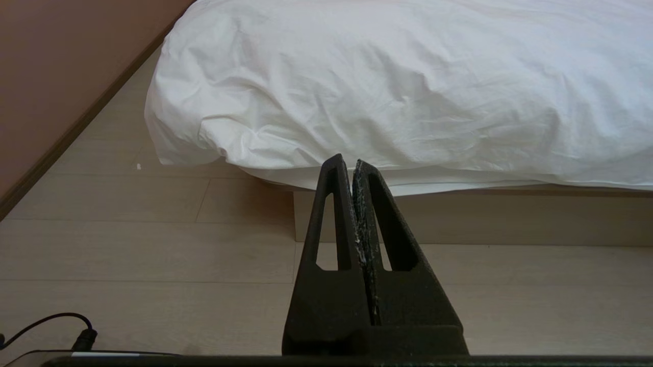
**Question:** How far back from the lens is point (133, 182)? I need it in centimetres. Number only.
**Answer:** 107.1

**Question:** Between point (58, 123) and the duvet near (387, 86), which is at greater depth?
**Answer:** point (58, 123)

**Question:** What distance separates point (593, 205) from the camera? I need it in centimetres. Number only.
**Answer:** 82.1

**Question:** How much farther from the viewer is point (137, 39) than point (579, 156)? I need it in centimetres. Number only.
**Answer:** 109.6

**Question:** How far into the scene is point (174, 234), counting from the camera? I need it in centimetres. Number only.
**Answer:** 93.7

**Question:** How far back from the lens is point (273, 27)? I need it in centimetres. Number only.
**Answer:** 52.1

